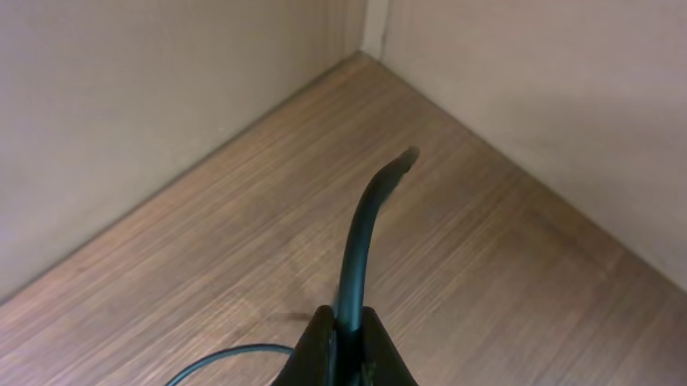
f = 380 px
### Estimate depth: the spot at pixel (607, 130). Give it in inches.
approx. 12.6 in

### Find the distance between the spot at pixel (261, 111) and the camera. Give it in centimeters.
approx. 44.2 cm

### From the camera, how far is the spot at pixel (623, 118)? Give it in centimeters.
approx. 30.2 cm

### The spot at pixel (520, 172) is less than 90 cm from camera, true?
yes

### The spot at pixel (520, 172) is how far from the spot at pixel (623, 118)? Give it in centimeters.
approx. 13.2 cm

